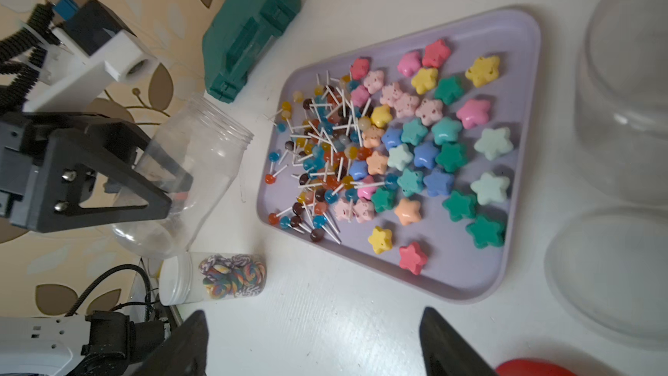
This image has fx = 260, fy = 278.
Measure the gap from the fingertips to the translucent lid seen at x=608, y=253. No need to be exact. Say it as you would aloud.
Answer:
Nineteen centimetres
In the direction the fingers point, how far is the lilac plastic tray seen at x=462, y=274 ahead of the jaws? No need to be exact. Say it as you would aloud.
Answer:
Nine centimetres
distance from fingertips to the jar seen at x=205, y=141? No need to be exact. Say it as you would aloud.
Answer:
Eighteen centimetres
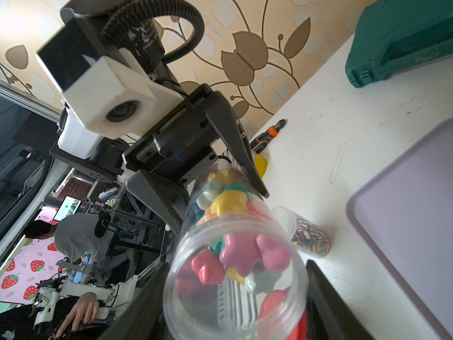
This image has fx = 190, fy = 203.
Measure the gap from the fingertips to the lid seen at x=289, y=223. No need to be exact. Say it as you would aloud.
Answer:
Twenty-two centimetres
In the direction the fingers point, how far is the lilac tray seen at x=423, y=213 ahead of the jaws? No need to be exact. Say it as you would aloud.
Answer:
Fifteen centimetres
